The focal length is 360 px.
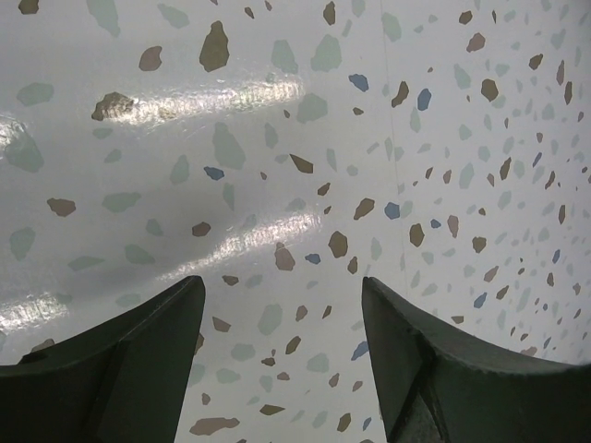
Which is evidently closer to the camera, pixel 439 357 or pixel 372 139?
pixel 439 357

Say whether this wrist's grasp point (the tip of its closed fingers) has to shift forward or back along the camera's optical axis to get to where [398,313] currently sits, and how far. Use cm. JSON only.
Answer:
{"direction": "back", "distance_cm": 4.7}

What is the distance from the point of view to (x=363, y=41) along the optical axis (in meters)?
0.221

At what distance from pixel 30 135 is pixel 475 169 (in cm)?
29.3

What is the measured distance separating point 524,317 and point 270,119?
339 mm

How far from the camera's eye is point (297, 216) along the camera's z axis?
224mm

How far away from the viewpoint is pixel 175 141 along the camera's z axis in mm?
183

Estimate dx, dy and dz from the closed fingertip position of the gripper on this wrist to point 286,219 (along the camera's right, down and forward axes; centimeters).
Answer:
(-0.1, -2.8, 7.3)

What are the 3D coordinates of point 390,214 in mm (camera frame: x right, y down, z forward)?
(64, -7, 258)

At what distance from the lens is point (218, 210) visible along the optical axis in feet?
0.656

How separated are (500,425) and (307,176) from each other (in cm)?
18.0

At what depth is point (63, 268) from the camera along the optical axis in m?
0.171

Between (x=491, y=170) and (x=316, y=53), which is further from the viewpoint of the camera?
(x=491, y=170)

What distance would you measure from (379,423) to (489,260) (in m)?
0.172

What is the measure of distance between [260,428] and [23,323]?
6.20 inches

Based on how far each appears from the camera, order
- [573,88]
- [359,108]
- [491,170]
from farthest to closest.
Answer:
1. [573,88]
2. [491,170]
3. [359,108]

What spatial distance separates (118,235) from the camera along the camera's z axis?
179mm

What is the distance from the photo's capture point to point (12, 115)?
151mm

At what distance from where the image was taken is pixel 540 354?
1.318ft

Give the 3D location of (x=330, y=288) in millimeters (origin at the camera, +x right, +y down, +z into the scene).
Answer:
(20, 44, 246)

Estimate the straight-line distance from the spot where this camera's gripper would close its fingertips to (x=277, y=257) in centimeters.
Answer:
7.5

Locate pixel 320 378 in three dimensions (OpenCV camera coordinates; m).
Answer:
(0.014, 0.111, 0.258)

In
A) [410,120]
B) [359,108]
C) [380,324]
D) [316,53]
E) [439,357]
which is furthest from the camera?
[410,120]

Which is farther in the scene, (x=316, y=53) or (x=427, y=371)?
(x=316, y=53)

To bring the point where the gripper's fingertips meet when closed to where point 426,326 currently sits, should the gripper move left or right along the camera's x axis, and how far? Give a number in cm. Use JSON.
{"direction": "right", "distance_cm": 4.0}

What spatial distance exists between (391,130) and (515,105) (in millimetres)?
135

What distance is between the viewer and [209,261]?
0.668ft
